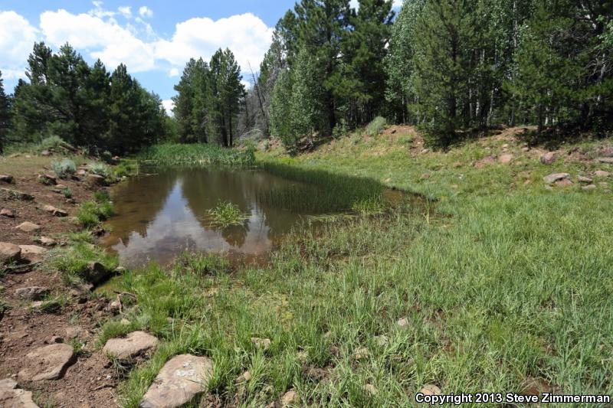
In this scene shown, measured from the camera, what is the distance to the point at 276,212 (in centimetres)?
1262

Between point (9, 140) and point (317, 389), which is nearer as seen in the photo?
point (317, 389)

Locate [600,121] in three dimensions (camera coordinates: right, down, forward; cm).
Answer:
(1404, -395, 1441)

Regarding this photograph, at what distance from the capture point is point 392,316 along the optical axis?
4367mm

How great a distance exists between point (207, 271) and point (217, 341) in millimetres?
3243

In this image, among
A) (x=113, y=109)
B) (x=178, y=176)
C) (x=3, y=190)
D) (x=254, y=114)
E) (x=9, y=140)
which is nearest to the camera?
(x=3, y=190)

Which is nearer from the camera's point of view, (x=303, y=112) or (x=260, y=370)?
(x=260, y=370)

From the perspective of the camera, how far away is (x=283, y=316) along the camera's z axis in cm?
468

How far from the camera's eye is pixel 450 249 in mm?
6598

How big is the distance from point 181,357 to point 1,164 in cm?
1831

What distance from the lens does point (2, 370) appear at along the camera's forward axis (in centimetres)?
326

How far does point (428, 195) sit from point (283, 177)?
1158 centimetres

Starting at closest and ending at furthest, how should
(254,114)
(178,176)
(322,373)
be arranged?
1. (322,373)
2. (178,176)
3. (254,114)

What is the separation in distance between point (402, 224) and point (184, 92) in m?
65.2

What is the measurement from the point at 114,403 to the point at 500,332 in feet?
14.3

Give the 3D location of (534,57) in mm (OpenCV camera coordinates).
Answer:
(11186, -7182, 14797)

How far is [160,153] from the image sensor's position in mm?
41094

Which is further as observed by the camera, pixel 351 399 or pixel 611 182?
pixel 611 182

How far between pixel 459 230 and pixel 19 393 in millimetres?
8919

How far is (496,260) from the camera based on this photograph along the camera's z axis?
5.65m

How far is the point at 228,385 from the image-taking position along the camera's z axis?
3203 mm

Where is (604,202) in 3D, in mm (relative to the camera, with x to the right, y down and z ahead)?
(9217, -47, 9312)

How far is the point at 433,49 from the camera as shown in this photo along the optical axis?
20000 mm
